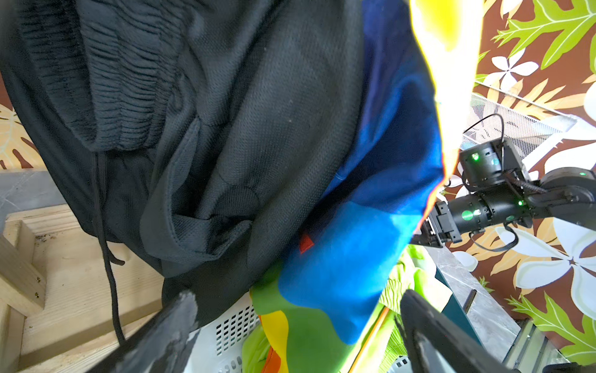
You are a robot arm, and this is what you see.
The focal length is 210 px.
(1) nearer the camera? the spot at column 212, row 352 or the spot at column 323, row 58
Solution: the spot at column 323, row 58
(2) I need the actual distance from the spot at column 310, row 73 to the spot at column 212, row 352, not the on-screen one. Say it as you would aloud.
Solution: three hundred forty-one millimetres
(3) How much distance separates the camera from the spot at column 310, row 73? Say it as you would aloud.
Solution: ninety-four millimetres
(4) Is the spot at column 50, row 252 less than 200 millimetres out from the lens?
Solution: no
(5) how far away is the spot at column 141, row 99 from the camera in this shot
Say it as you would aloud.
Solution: one hundred forty-four millimetres
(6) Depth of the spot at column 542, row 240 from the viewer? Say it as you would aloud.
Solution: five hundred fifty millimetres
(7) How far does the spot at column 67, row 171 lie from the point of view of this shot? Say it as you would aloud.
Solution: two hundred seventy-nine millimetres
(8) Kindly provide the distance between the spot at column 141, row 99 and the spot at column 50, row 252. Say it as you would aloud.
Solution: three hundred eighty-six millimetres
